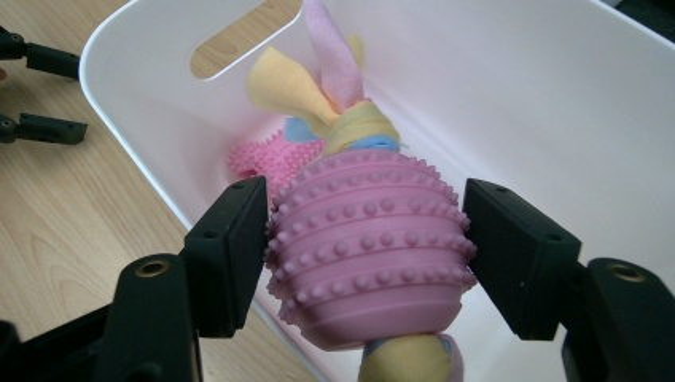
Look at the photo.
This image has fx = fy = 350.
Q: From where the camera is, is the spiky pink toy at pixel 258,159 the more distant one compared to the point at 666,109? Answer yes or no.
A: Yes
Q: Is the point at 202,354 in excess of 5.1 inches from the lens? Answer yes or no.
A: Yes
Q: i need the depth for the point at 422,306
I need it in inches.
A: It's 2.8 inches away.
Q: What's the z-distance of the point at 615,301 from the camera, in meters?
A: It's about 0.055 meters away.
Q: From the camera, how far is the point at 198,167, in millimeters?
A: It's roughly 230 millimeters from the lens.
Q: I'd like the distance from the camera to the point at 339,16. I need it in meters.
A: The camera is 0.241 meters from the point at 339,16.
